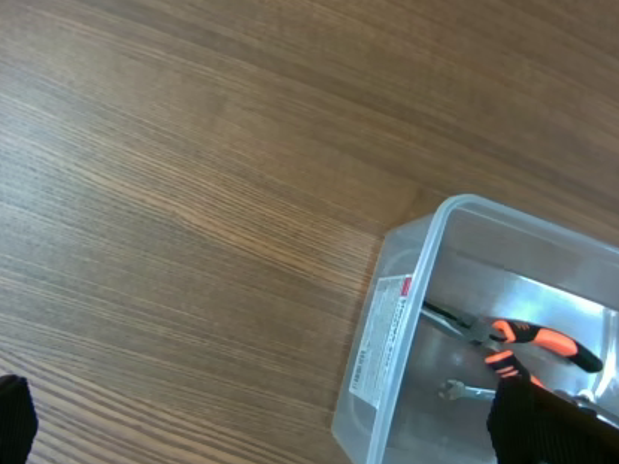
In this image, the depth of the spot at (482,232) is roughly 0.346 m.
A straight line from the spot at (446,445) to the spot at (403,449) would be 0.035 m long.
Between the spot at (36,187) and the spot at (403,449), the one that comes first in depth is the spot at (36,187).
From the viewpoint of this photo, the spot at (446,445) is 0.377 m away.
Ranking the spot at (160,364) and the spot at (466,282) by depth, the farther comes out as the spot at (466,282).
